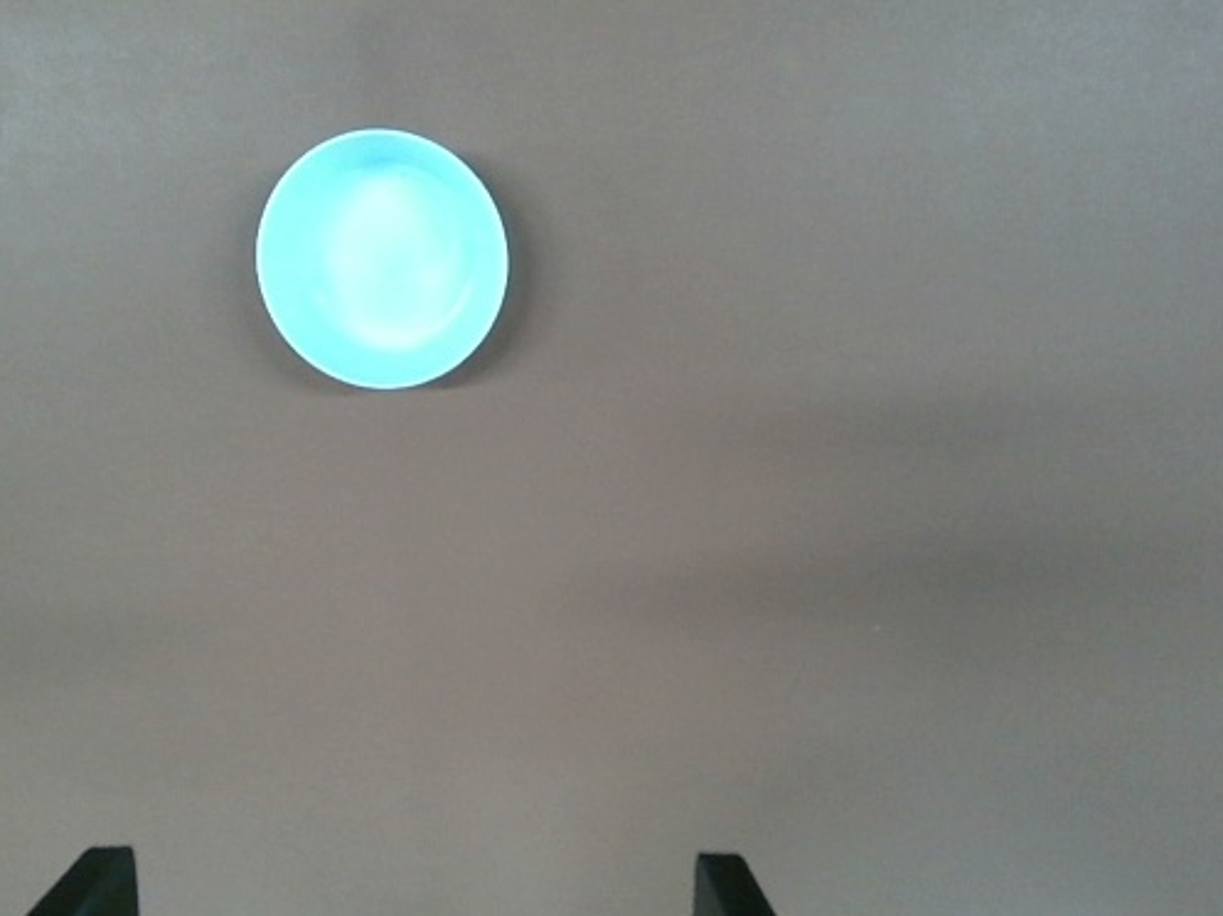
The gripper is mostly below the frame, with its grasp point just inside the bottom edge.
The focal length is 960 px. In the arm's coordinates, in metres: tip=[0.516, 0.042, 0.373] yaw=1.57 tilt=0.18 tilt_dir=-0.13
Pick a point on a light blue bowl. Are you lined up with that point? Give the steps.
Light blue bowl: at (380, 235)
Spot straight below the gripper: (477, 436)
Gap right in the image ≈ -0.049 m
Gap up in the image ≈ 0.107 m
Image right, in the arm's axes = (cos(yaw), sin(yaw)) = (cos(1.57), sin(1.57)) = (0.001, 1.000)
Image up, in the arm's axes = (-sin(yaw), cos(yaw)) = (-1.000, 0.001)
Move = gap right × image right + gap up × image up = -0.049 × (0.001, 1.000) + 0.107 × (-1.000, 0.001) = (-0.107, -0.049) m
Goal = tip + move = (0.516, 0.042) + (-0.107, -0.049) = (0.409, -0.007) m
Length of the move = √((-0.107)² + (-0.049)²) = 0.118 m
Lined up (within 0.02 m)? 0.118 ≥ 0.02, so no
